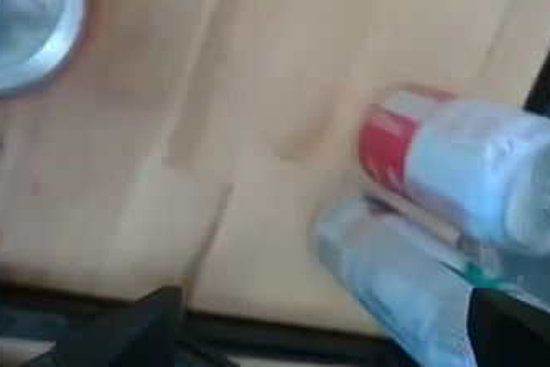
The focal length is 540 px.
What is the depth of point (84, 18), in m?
0.142
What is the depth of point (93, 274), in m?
0.299
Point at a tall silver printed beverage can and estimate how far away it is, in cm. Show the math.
Pixel: (475, 158)
Edges: (457, 228), (497, 106)
Apparent size = √((497 - 457)² + (228 - 106)²) = 128 px
Actual size ≈ 6.0 cm
Distance = focal length × actual size / apparent size = 540 × 6.0 / 128 = 25.3 cm
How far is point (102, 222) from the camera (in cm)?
29.0
